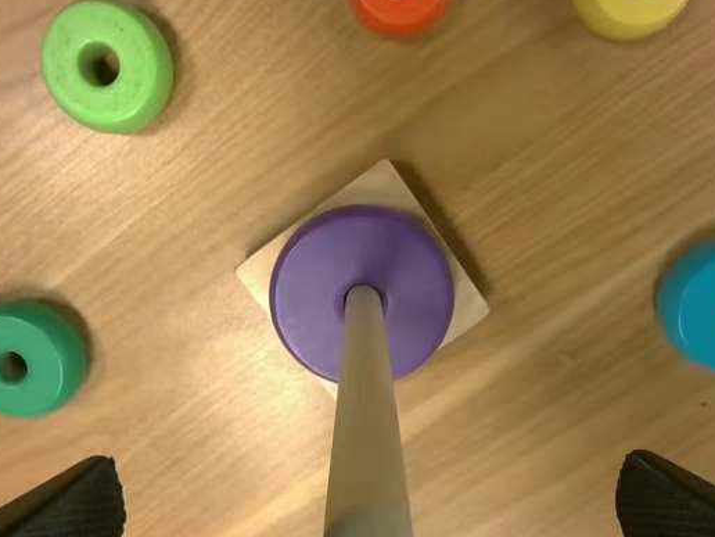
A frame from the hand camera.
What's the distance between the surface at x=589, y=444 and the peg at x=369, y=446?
223 mm or so.
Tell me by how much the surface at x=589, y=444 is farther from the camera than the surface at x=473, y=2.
My estimate is 41 mm.
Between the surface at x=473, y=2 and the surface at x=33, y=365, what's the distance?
That's roughly 257 mm.
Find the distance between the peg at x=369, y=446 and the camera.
About 99 mm.
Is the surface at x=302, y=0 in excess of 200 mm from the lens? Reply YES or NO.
YES
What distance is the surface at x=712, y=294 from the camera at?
Around 241 mm.
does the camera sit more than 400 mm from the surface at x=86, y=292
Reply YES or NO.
NO
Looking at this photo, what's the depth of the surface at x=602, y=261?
Depth: 258 mm.
